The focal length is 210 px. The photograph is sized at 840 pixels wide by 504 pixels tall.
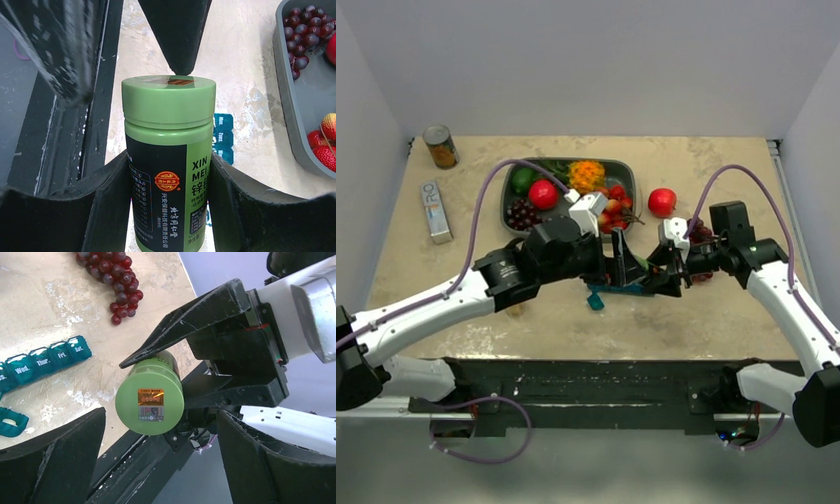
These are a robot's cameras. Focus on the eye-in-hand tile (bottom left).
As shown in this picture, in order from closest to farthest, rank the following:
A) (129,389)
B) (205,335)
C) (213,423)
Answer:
1. (129,389)
2. (205,335)
3. (213,423)

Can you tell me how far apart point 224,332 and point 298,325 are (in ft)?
0.190

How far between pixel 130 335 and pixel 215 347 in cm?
27.7

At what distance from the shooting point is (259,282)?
534mm

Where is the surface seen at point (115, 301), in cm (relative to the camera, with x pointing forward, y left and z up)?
(41.4, 11.4, 16.0)

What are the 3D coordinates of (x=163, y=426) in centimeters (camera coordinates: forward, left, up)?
(15.1, 0.6, -3.4)

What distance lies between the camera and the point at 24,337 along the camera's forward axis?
0.302 metres

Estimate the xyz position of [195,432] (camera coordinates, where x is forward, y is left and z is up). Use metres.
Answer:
(0.520, -0.061, -0.134)

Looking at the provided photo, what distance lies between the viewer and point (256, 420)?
0.375 meters

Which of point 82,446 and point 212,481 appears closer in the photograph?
point 82,446

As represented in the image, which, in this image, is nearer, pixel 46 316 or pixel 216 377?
pixel 216 377

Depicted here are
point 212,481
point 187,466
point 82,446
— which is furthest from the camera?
point 212,481

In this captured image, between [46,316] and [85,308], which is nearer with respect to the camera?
[46,316]

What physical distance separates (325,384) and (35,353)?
697 millimetres

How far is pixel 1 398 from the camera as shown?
27.7 centimetres

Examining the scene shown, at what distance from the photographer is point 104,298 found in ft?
1.305

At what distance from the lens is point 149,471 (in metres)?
0.421

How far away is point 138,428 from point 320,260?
0.194m

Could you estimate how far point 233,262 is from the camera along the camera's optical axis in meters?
0.545

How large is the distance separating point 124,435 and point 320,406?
585 millimetres

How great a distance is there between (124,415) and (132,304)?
31.2 centimetres

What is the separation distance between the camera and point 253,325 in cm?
15.3

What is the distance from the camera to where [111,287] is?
411 millimetres
